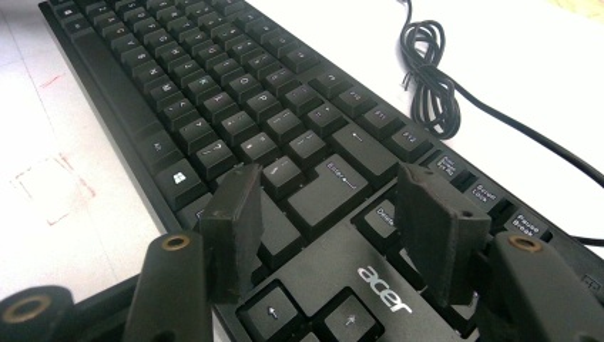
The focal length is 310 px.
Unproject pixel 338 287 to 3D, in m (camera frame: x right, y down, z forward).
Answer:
(0.014, 0.044, 0.116)

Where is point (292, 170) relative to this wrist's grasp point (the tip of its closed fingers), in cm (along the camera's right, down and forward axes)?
(-1.3, -0.7, 2.9)

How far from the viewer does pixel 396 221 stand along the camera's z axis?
121 mm

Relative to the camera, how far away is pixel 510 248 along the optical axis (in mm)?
62

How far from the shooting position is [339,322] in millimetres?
106

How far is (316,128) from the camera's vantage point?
156 millimetres

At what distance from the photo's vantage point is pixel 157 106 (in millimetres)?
169

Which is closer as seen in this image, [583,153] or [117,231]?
[117,231]

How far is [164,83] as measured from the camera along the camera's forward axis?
0.584 feet

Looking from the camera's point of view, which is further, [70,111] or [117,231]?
[70,111]

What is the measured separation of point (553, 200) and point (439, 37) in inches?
5.53

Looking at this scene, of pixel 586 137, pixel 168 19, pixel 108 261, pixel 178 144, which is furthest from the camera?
pixel 168 19

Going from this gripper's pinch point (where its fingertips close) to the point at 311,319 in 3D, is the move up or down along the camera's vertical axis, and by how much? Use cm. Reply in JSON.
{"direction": "down", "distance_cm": 4.7}

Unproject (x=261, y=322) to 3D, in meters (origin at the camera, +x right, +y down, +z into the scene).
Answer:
(-0.014, 0.052, 0.106)

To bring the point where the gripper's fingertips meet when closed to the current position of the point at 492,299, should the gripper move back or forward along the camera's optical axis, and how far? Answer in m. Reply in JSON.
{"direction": "back", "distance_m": 0.049}

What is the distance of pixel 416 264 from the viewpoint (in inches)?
3.38

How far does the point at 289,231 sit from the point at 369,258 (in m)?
0.033

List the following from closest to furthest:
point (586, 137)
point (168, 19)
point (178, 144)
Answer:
point (178, 144), point (586, 137), point (168, 19)

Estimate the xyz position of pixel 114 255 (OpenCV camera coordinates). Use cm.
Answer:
(-8.4, 3.9, 13.9)

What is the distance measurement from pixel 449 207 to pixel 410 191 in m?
0.017

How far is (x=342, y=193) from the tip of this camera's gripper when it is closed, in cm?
2.4

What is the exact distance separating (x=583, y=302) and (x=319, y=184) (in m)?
0.095

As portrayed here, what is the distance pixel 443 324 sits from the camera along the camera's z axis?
0.353 ft

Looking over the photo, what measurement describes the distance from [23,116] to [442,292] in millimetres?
245

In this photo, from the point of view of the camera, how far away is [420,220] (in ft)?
0.269

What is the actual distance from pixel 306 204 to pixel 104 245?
9.6cm

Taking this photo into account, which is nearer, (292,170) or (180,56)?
(292,170)
